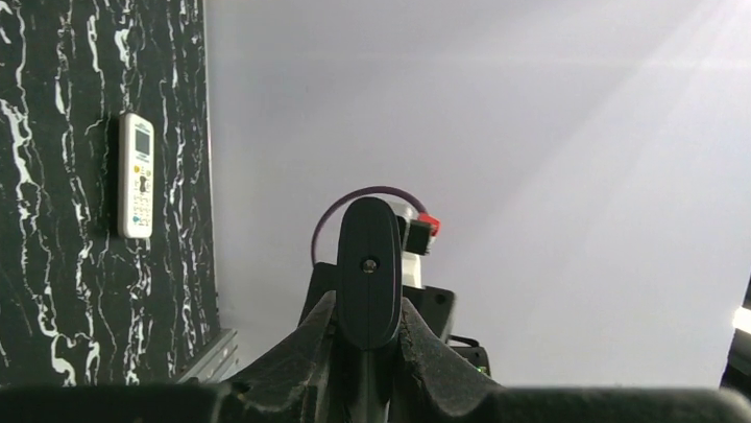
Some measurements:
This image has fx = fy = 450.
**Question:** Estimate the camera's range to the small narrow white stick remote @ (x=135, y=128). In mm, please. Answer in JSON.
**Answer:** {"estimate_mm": 475}

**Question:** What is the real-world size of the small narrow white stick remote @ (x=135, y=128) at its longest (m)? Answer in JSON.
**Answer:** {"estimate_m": 0.130}

